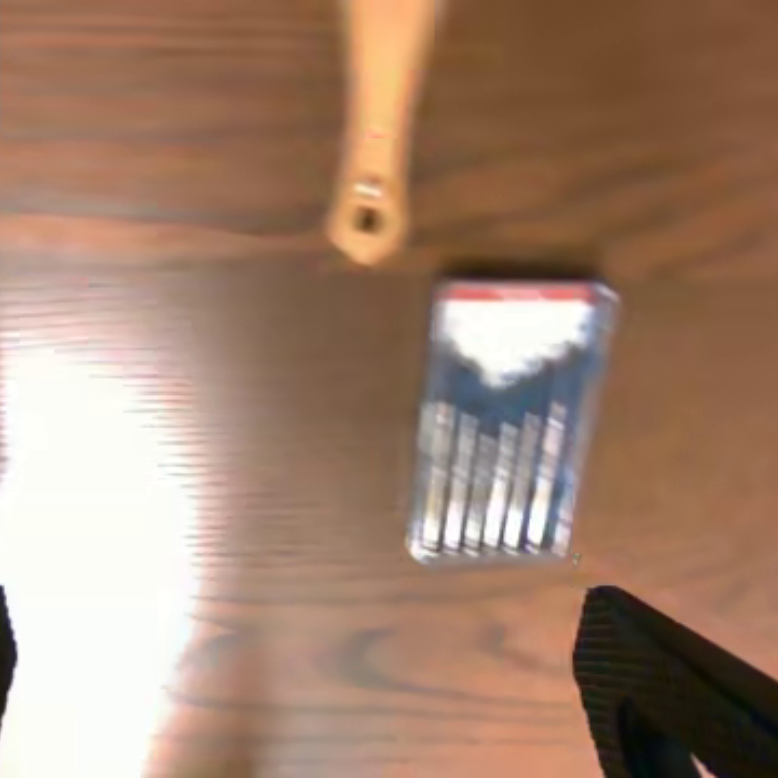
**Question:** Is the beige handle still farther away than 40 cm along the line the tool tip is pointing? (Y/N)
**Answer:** N.

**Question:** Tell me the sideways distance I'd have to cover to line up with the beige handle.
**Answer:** Right 3.4 cm.

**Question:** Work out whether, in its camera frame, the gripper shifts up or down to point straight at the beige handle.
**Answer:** Up.

